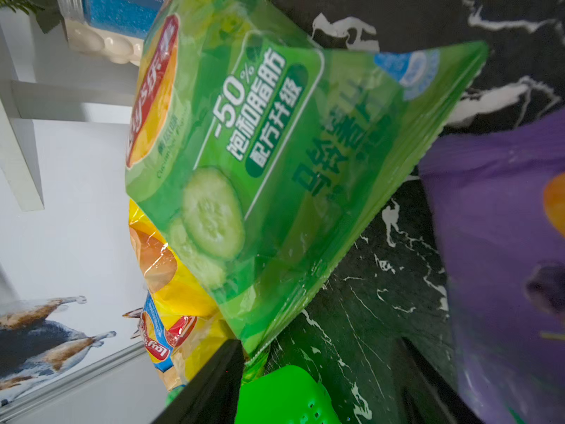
**distance camera the green basket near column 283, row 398
Answer in millimetres.**
About 173 millimetres

**From the wrist cam's point of view, where is the green basket relative to the gripper's aim, horizontally and vertically in millimetres?**
25 millimetres to the left, 101 millimetres down

